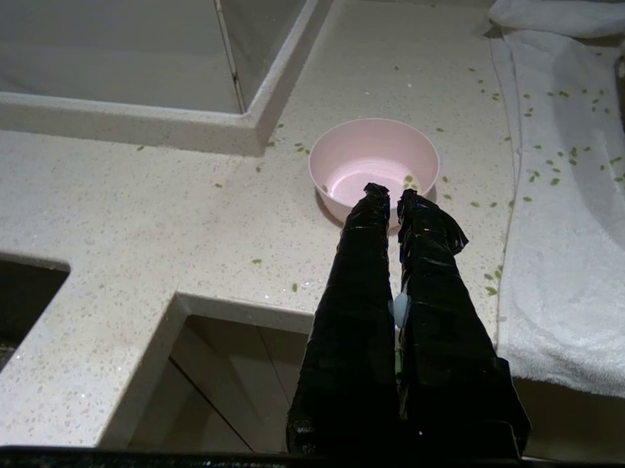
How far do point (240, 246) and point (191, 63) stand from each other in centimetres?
18.4

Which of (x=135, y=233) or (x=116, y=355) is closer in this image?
(x=116, y=355)

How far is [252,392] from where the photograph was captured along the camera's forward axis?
54.7 cm

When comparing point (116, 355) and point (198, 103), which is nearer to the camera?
point (116, 355)

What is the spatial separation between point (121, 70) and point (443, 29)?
46.2 cm

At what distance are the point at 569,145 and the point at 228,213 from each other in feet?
1.26

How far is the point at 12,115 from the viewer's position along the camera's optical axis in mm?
513

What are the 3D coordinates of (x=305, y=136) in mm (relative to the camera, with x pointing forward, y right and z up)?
(494, -7, 113)

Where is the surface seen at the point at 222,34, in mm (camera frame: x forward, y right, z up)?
(389, -81, 180)

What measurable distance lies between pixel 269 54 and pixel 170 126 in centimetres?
14.3

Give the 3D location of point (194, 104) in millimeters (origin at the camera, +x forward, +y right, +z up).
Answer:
(454, -123, 135)

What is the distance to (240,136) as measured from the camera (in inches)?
17.99

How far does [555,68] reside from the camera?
1.778 ft

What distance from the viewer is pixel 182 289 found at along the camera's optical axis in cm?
37.4

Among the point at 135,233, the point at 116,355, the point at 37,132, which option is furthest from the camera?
the point at 37,132

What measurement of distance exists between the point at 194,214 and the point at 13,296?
0.24 meters

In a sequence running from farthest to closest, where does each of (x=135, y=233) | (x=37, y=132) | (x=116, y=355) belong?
(x=37, y=132)
(x=135, y=233)
(x=116, y=355)

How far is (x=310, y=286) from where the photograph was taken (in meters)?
0.36

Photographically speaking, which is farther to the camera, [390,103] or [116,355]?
[390,103]

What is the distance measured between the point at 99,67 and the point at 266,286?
0.29 metres

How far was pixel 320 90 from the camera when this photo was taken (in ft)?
1.82

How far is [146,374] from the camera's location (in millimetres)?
347

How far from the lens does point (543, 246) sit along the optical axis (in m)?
0.38
